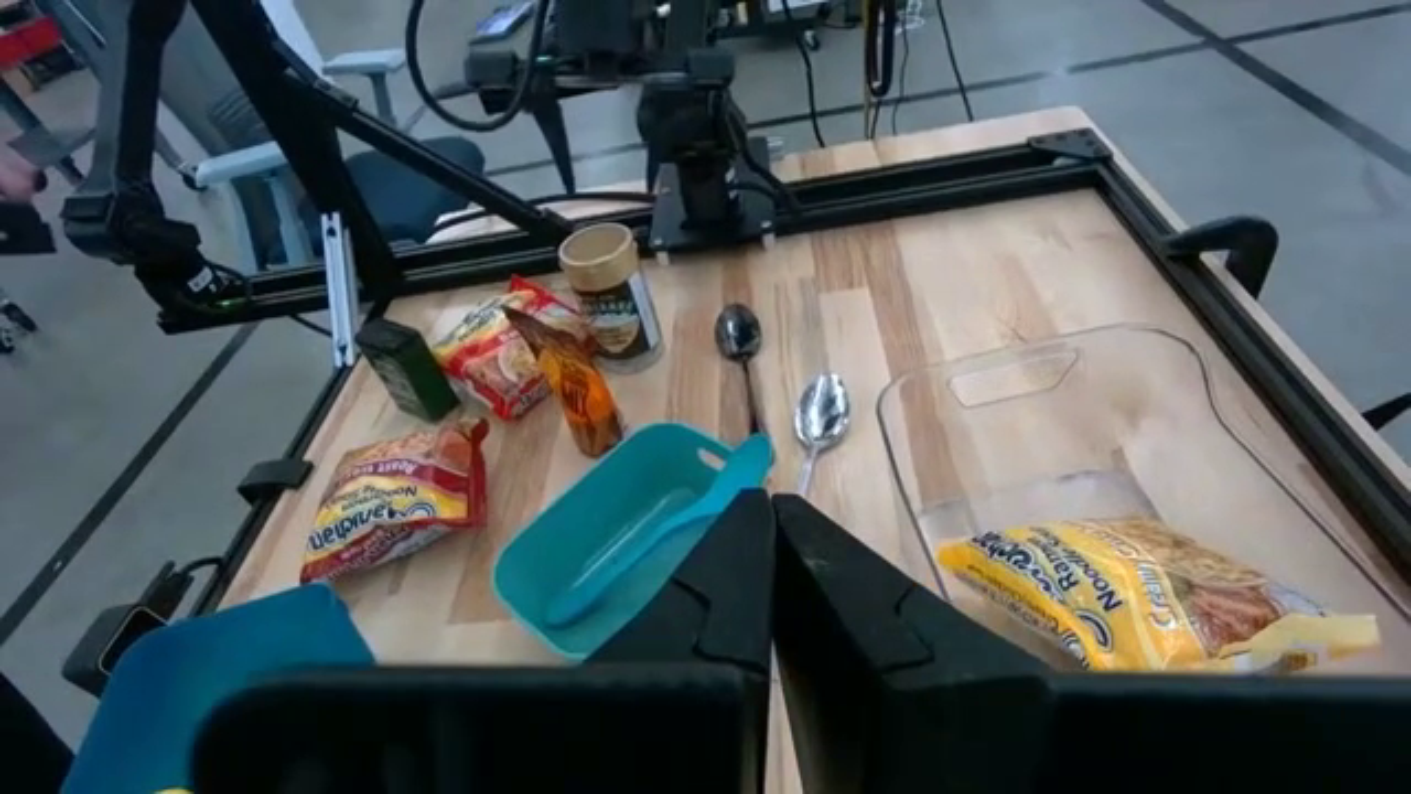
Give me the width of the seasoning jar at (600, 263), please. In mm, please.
Best guess: 56 millimetres.
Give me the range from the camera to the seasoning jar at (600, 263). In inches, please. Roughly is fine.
Roughly 21 inches from the viewpoint.
